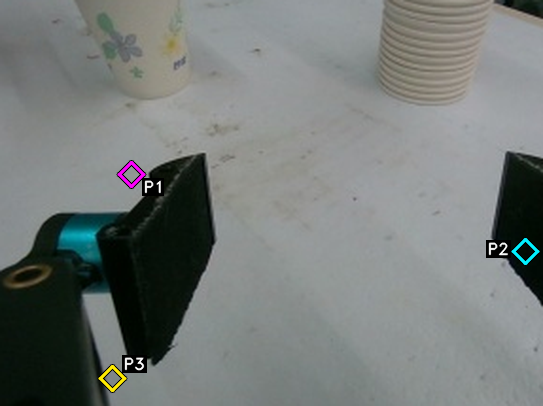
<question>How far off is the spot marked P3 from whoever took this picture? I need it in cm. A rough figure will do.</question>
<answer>17 centimeters</answer>
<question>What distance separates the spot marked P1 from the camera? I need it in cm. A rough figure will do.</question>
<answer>25 centimeters</answer>
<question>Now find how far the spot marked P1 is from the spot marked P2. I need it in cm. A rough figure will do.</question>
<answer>22 centimeters</answer>
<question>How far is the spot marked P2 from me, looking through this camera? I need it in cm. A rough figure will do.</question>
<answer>9 centimeters</answer>
